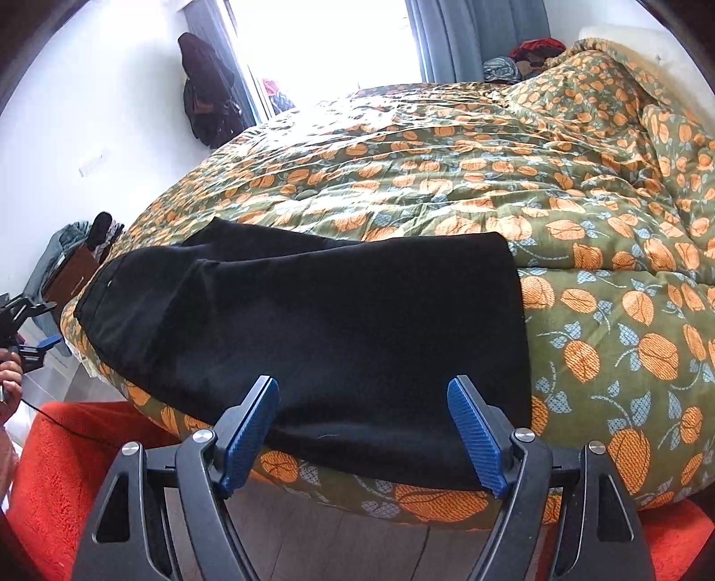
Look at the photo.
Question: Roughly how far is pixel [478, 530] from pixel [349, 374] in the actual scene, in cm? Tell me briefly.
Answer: Approximately 13.2 centimeters.

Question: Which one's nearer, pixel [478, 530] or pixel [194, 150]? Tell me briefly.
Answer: The nearer one is pixel [478, 530].

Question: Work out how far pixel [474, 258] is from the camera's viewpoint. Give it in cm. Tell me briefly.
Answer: About 18.3 centimeters.

